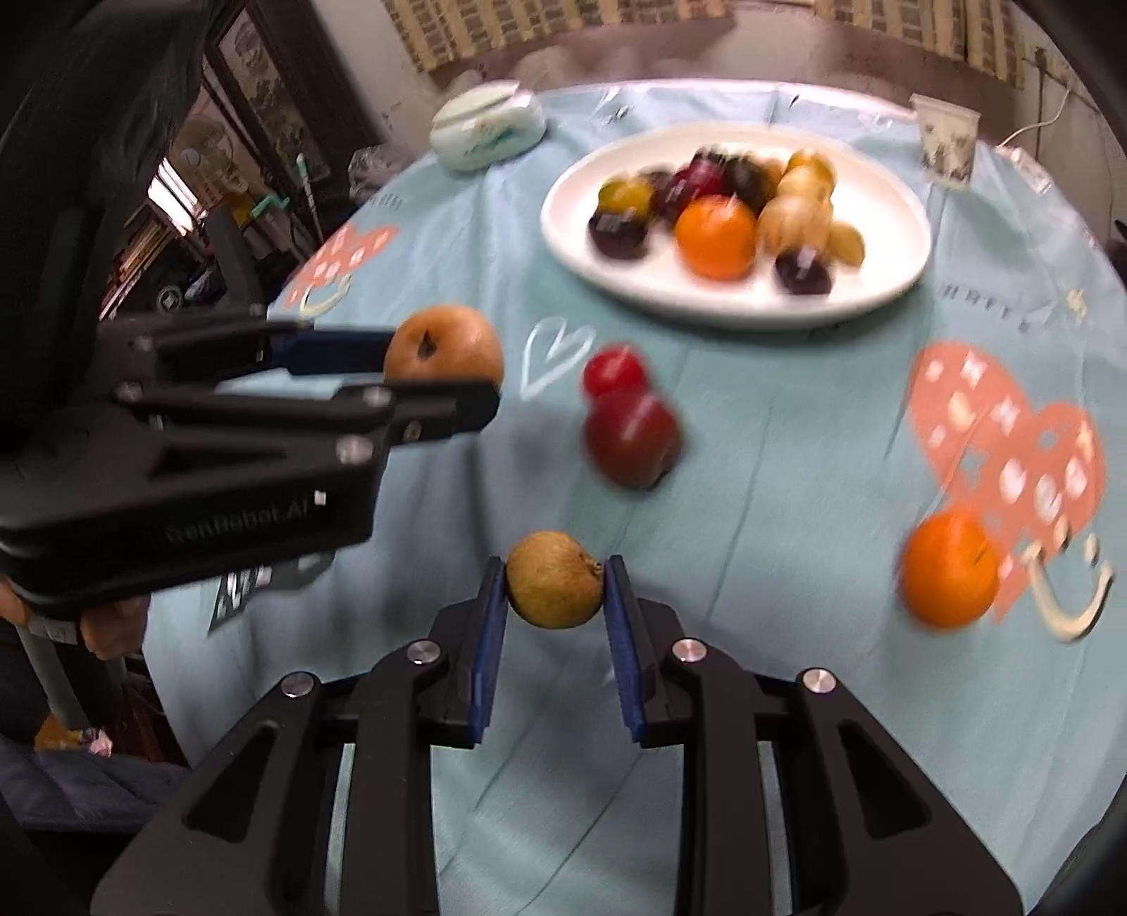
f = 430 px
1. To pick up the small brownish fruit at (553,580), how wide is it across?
About 1 in
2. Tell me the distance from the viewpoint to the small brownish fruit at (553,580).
About 4 in
